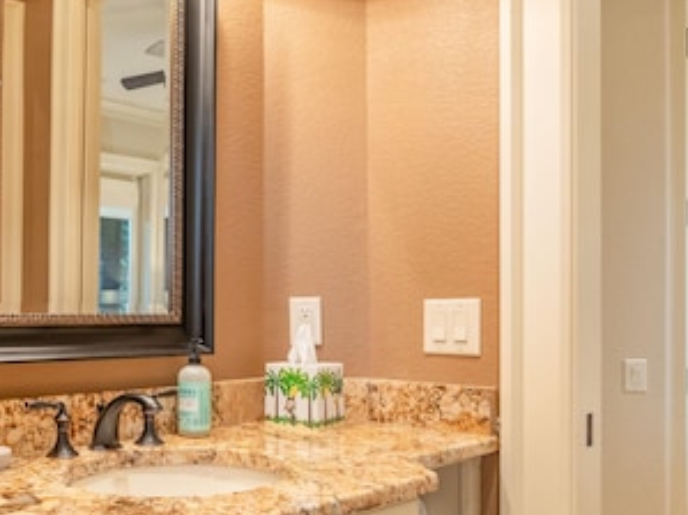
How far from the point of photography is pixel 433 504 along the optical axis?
1582mm

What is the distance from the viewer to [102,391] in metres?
1.49

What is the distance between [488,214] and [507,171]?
0.33ft

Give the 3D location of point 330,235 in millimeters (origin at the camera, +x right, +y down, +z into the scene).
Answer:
(-35, -49, 1839)

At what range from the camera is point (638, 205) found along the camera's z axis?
9.29ft

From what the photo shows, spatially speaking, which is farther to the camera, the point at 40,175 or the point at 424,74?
the point at 424,74

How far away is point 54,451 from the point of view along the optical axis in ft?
4.27

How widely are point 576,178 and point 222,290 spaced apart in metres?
0.79

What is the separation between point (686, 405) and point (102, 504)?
2.47 meters

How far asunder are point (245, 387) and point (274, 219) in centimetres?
41

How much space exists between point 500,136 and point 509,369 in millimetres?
474

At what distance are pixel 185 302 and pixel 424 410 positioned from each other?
58cm

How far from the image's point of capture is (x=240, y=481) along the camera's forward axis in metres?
1.35

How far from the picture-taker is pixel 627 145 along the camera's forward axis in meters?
2.86

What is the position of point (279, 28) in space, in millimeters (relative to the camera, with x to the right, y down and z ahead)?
(-157, -544, 1876)

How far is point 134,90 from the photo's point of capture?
158 cm

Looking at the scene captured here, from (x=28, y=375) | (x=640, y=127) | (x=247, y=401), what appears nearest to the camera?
(x=28, y=375)

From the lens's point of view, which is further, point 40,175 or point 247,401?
point 247,401

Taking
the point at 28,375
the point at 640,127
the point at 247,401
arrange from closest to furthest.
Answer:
the point at 28,375, the point at 247,401, the point at 640,127

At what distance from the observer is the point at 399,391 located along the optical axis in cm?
172

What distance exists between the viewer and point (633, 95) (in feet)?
9.37

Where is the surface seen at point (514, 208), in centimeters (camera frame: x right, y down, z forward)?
(34, -10, 156)

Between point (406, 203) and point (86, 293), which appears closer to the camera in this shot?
point (86, 293)
